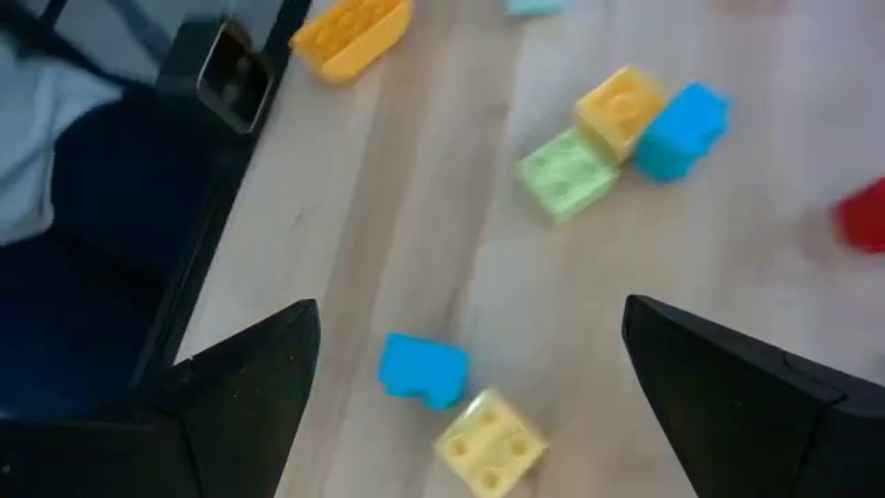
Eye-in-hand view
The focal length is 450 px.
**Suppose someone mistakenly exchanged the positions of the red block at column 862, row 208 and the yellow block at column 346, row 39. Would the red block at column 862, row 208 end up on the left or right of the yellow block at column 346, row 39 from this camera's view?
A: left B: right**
A

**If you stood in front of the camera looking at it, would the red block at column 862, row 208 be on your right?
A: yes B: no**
B

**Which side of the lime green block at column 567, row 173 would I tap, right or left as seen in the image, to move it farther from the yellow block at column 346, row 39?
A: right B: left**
B

